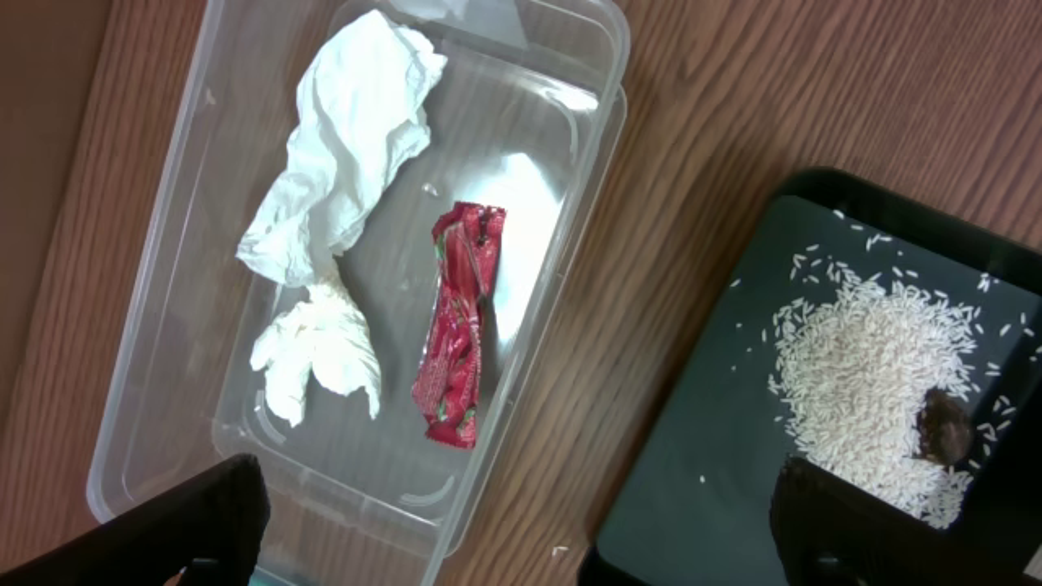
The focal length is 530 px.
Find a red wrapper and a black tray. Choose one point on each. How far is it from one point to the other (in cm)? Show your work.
Red wrapper: pixel (468, 228), depth ≈ 30.7 cm
Black tray: pixel (686, 531), depth ≈ 32.0 cm
Offset across the image ≈ 22.5 cm
Depth offset = 32.0 - 30.7 = 1.3 cm
Total distance = √(offset across the image² + depth offset²) = √(22.5² + 1.3²) = 22.5 cm
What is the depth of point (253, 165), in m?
0.30
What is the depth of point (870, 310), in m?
0.29
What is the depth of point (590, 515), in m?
0.33
